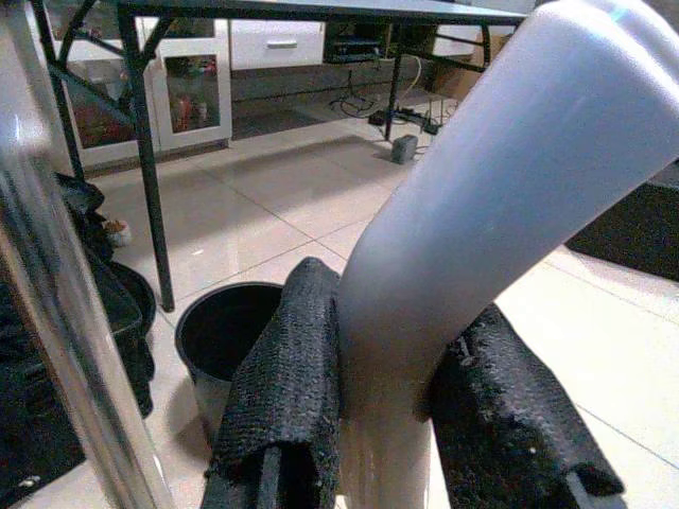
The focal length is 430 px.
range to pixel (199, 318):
725 mm
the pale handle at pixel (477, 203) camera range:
58 mm
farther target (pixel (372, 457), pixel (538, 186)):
Pixel (372, 457)
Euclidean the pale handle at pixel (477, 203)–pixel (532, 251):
11 mm
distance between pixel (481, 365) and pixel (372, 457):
40 mm
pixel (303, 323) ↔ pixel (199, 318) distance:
708 mm
